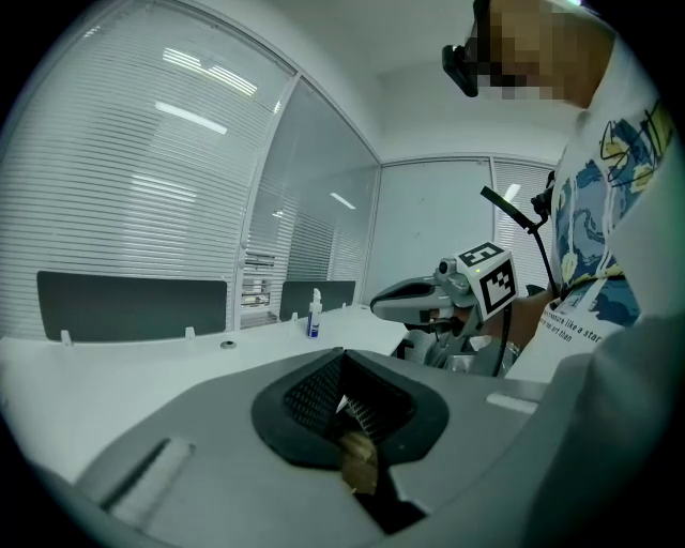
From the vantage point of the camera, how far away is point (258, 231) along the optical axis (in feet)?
2.520

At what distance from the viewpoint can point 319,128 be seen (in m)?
0.920

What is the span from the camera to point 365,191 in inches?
58.01

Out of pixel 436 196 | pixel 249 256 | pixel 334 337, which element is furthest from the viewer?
pixel 436 196

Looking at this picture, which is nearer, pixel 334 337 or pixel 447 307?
pixel 447 307

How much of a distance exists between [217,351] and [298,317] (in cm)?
53.0

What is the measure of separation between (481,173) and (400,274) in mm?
1247

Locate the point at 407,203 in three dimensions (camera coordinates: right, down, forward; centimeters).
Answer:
(64.1, -68.5, 148.6)

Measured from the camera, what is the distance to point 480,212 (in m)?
1.114

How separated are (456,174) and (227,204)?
5.955ft

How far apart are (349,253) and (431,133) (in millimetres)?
1657

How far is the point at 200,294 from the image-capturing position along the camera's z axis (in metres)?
0.560

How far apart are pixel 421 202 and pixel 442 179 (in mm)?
323

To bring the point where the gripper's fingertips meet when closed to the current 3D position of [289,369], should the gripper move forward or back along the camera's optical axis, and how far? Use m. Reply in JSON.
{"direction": "back", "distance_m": 0.037}

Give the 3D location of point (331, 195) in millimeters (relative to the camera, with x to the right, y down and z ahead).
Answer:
(-89, -572, 1131)

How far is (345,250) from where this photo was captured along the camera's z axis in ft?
4.467

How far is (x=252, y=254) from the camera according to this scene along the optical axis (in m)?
0.761

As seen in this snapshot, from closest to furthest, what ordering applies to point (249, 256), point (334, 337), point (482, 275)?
point (482, 275) → point (249, 256) → point (334, 337)

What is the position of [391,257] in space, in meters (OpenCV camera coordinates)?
(0.479, -0.148, 1.571)

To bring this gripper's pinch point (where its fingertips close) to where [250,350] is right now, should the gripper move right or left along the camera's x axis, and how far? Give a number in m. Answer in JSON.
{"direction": "left", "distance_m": 0.467}

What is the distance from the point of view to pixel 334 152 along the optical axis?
1075 mm

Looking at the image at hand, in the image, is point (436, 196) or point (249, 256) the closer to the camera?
point (249, 256)

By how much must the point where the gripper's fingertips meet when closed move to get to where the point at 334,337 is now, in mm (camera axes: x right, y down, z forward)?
(-64, 365, 877)

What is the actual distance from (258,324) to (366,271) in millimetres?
1164

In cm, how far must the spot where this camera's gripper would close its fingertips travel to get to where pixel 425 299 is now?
14.1

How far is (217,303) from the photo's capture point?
0.624 m

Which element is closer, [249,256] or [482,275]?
[482,275]
